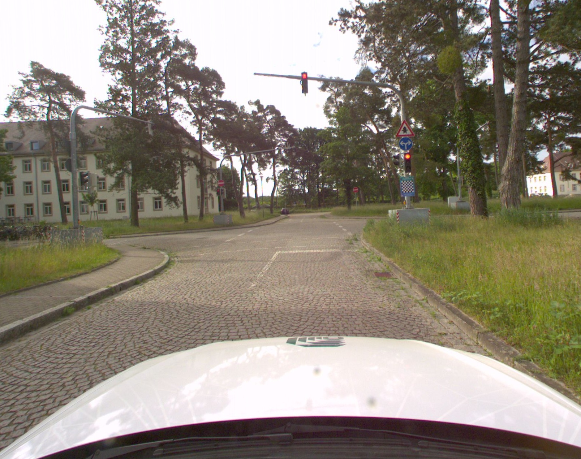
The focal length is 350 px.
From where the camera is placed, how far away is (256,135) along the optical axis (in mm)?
35454

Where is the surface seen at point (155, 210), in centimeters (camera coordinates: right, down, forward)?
(-2122, -306, 5673)

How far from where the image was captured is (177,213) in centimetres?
5659

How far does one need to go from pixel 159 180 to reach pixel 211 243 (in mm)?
13081

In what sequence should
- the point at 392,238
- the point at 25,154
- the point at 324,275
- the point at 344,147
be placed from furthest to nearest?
the point at 25,154 > the point at 344,147 > the point at 392,238 > the point at 324,275

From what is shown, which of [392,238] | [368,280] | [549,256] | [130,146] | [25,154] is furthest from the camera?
[25,154]

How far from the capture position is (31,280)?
814 cm

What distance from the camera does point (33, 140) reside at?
60901 millimetres

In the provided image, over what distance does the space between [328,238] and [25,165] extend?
61.3m

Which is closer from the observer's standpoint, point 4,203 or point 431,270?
point 431,270

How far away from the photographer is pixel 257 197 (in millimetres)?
68013

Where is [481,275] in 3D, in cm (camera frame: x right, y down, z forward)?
(302, 71, 540)

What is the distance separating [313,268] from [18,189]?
2608 inches

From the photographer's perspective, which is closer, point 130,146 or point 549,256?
point 549,256

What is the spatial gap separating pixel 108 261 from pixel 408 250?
29.4 feet

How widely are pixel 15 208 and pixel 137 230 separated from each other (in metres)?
42.3

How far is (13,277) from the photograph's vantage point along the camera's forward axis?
818 centimetres

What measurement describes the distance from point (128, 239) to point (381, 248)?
1896 cm

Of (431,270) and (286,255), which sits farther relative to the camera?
(286,255)

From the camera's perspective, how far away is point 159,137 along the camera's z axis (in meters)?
28.2

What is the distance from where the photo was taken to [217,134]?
32.7 m

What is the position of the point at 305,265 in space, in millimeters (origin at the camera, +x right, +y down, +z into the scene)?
(398, 904, 9016)

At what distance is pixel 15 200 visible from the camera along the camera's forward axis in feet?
191
